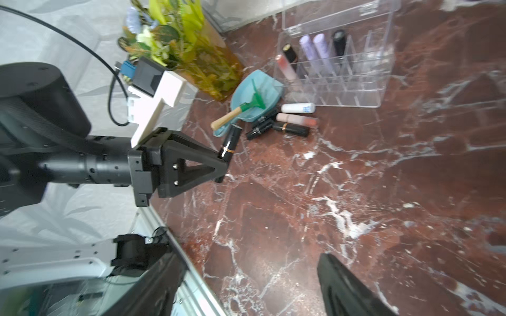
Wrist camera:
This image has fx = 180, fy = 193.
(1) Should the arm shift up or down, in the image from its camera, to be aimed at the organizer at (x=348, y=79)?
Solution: Up in the wrist-cam view.
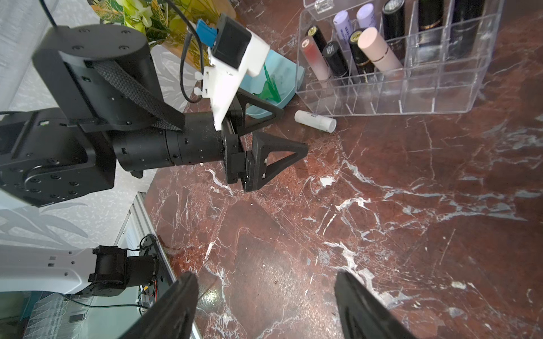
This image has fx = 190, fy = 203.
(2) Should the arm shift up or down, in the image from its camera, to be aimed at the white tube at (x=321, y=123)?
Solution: Up in the wrist-cam view.
